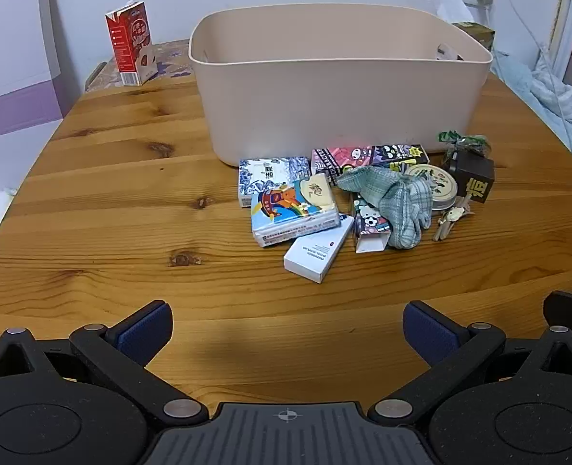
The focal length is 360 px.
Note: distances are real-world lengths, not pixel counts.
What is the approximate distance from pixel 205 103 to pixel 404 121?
0.182 meters

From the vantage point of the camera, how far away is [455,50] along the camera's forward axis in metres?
0.353

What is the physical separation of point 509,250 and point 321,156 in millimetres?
195

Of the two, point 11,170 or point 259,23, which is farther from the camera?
point 11,170

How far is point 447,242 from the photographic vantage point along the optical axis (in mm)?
286

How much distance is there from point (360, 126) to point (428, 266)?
5.40 inches

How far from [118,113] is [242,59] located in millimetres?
190

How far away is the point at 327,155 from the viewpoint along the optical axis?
1.060ft

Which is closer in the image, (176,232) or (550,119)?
(176,232)

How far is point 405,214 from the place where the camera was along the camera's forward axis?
0.255 metres

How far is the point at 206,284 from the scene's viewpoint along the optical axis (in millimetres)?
267

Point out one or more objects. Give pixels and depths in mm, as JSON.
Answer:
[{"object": "round tin", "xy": [439, 188], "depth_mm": 300}, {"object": "round wooden table", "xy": [121, 201], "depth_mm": 331}, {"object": "checked cloth", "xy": [395, 196], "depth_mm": 256}, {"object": "black cube", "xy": [474, 180], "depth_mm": 302}, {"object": "long printed box", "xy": [366, 156], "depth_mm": 323}, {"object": "white box", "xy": [318, 249], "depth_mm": 265}]

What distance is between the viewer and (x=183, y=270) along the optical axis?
27.6 centimetres

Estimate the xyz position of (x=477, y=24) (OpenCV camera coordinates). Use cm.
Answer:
(37.3, -40.3, 53.9)

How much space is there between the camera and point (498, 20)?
24.74 inches

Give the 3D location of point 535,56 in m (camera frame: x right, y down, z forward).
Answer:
(0.661, -0.460, 0.689)

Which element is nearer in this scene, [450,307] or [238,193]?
[450,307]

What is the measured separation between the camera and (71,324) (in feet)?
0.792
